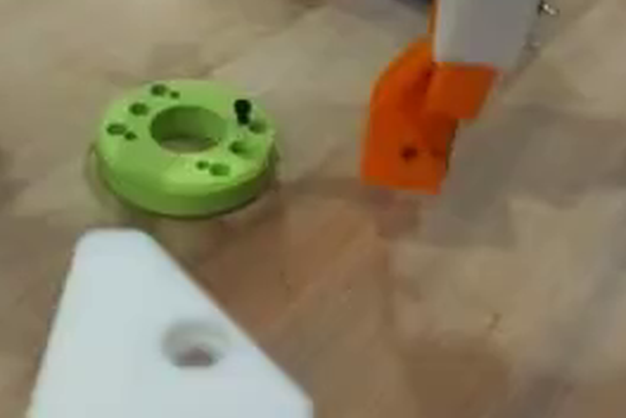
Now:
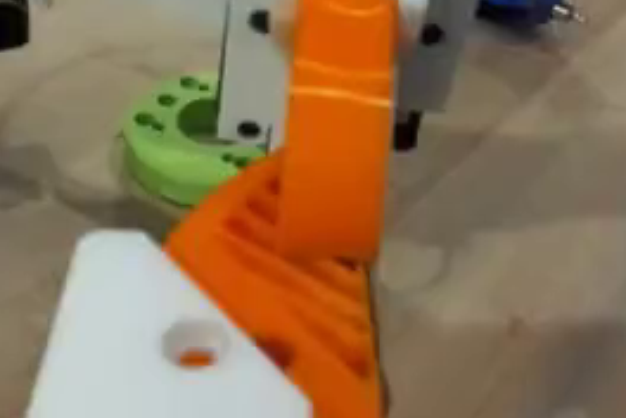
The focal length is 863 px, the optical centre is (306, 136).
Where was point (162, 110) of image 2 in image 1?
[134, 119]
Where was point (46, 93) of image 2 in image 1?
[16, 107]
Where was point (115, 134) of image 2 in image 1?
[87, 145]
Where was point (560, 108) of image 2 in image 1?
[534, 100]
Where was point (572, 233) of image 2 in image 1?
[550, 226]
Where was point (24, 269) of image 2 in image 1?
[0, 287]
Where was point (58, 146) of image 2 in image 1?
[30, 159]
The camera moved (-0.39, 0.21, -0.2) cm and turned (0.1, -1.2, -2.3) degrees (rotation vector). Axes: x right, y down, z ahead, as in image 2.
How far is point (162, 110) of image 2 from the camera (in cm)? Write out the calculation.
In image 1: (134, 119)
Lens distortion: small
Corrected for the turn = (134, 119) rotated by (-0.1, 1.2, 2.3) degrees = (154, 114)
Parallax in x = 154 - 162 = -8 px, too small to triangulate
Estimated depth ~ 43.1 cm
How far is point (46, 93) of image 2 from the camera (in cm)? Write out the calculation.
In image 1: (16, 107)
Lens distortion: small
Corrected for the turn = (16, 107) rotated by (-0.1, 1.2, 2.3) degrees = (37, 98)
Parallax in x = 37 - 46 = -9 px, too small to triangulate
Estimated depth ~ 46.3 cm
